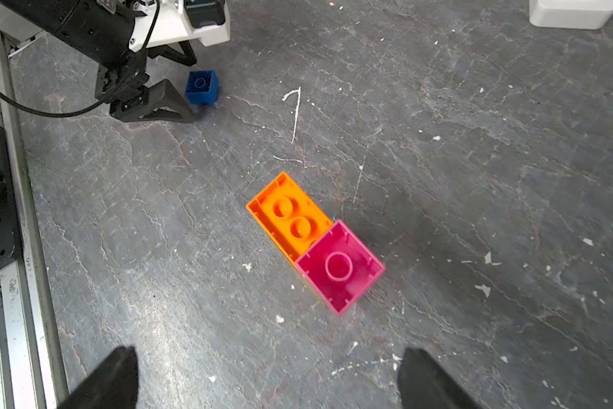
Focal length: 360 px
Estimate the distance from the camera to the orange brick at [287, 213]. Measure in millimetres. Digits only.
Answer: 215
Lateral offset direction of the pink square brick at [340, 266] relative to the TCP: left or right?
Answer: right
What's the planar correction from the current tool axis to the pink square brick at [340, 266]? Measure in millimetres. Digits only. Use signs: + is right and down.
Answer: [31, 36]
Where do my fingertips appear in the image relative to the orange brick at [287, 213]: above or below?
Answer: below
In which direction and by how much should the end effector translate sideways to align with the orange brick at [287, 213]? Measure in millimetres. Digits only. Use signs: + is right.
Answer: 6
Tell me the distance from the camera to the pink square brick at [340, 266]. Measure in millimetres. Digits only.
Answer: 178
